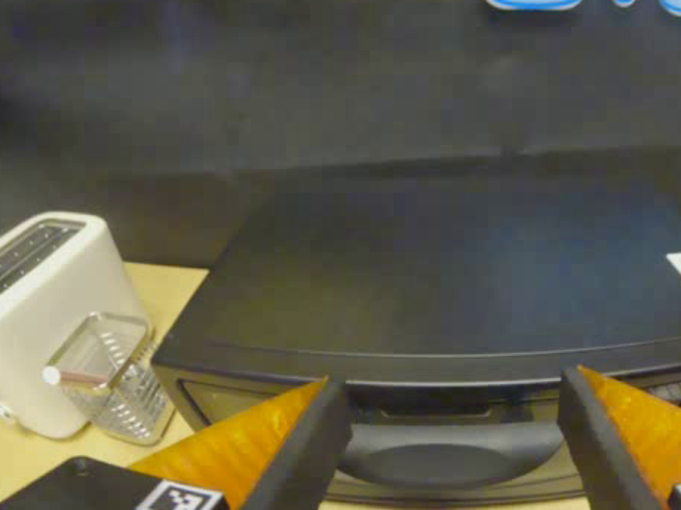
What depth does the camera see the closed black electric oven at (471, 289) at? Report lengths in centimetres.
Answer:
25.5 centimetres
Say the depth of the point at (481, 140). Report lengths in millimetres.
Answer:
478 millimetres
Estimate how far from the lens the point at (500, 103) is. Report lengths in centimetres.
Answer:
44.7 centimetres
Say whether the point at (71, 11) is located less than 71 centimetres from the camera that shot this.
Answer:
Yep
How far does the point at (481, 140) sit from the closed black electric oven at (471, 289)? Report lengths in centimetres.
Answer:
28.7 centimetres
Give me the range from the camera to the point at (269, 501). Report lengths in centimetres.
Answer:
8.7 centimetres
